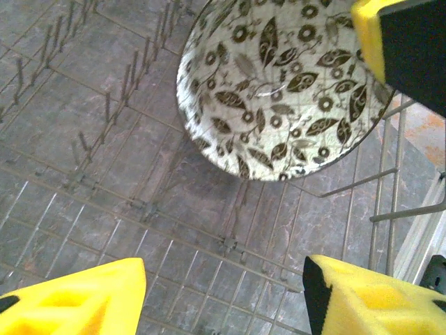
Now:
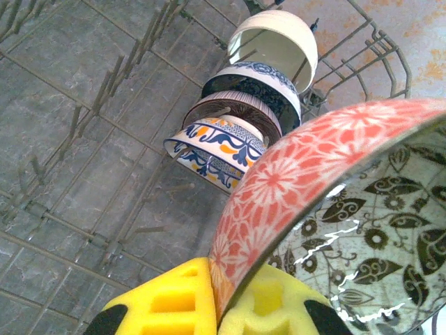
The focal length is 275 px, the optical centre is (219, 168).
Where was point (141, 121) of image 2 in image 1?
[164, 109]
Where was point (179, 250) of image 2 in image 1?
[208, 214]
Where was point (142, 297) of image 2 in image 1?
on the gripper
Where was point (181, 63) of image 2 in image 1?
hidden
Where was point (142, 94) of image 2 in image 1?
[163, 87]
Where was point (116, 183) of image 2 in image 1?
[149, 161]
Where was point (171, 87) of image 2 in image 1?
hidden
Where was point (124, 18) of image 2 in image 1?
[141, 26]
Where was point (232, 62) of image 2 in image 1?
hidden
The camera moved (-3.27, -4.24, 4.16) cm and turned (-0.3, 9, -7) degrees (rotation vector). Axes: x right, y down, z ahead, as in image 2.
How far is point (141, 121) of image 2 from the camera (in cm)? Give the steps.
In image 1: (164, 109)
Lens distortion: small
With the camera's turn undone = (164, 109) rotated by (0.3, -9, 7) degrees = (125, 96)
Disparity in y = 96 - 121 = -25 px
Pixels from centre = 96 - 168 = -72 px
Depth = (focal length * move down - pixels from centre * move ahead) / disparity = (275 * (-4.24) - (-72) * 4.16) / (-25) = (-1166 - (-299.52)) / (-25) = -866.48 / (-25) = 34.7 cm
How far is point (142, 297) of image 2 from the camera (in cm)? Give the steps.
In image 1: it moves with the camera, so can't triangulate
Depth: about 6.5 cm
